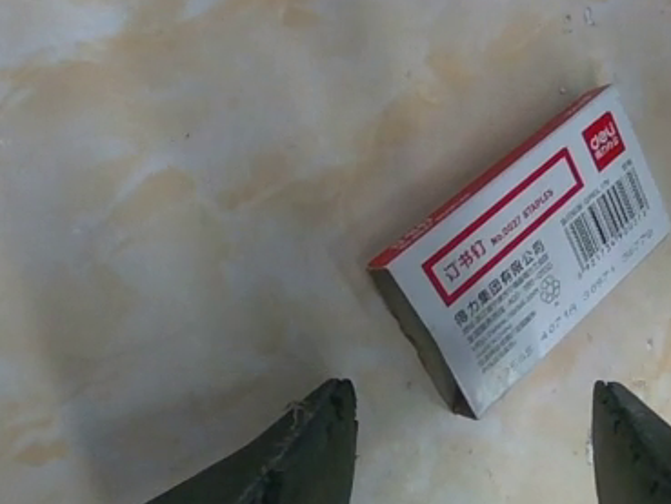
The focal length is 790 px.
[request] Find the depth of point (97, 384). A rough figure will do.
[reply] 137 mm
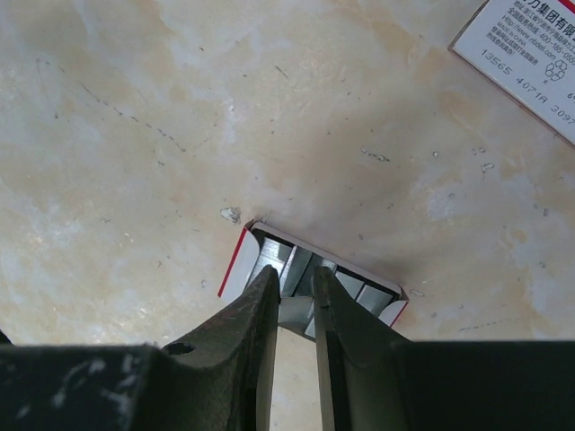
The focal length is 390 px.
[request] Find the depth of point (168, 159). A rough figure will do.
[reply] 163 mm
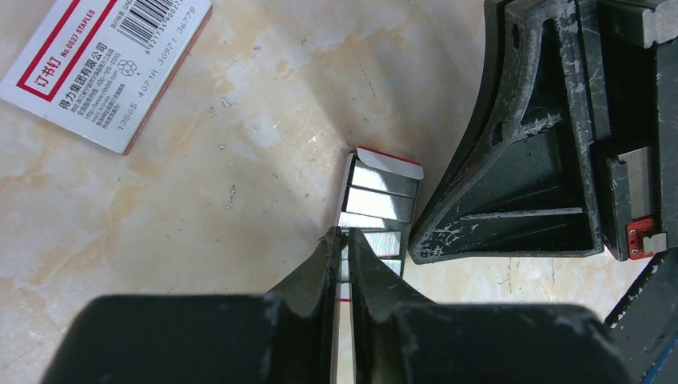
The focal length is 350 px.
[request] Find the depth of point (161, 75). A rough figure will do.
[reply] 128 mm
